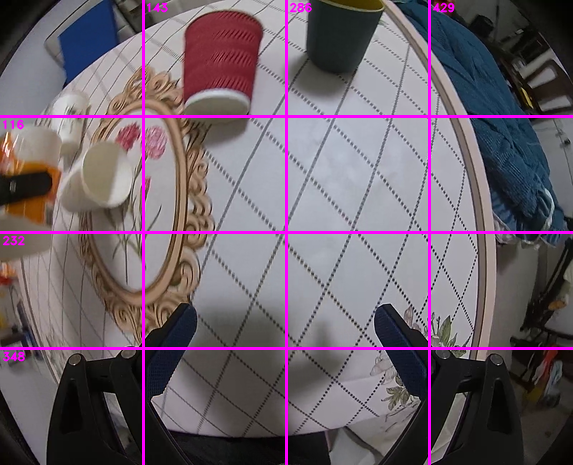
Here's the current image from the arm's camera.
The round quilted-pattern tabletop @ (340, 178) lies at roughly 8 inches from the camera.
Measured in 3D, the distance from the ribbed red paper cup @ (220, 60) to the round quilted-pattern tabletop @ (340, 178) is 6 inches.
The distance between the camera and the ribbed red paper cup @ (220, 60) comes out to 5 inches.
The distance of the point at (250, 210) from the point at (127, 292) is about 7 inches.
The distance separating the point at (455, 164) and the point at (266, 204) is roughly 9 inches.
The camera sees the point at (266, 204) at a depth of 8 inches.
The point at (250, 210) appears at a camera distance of 8 inches.
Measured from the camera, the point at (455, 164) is 8 inches away.
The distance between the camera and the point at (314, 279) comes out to 8 inches.
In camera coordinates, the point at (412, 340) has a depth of 3 inches.
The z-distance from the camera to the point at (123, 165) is 7 inches.
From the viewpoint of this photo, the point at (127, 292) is 8 inches away.
